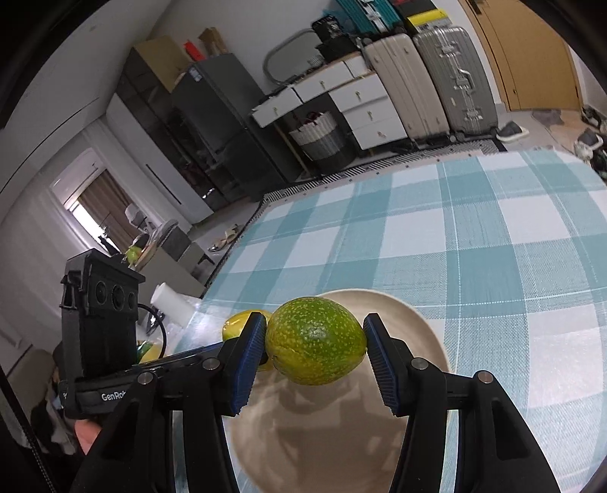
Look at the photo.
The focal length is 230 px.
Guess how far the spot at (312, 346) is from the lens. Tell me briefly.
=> The spot at (312, 346) lies at roughly 0.3 ft from the camera.
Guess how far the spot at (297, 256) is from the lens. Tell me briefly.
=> The spot at (297, 256) lies at roughly 1.2 ft from the camera.
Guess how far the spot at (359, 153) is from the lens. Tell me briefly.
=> The spot at (359, 153) lies at roughly 5.3 ft from the camera.
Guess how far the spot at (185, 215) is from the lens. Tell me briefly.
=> The spot at (185, 215) lies at roughly 10.1 ft from the camera.
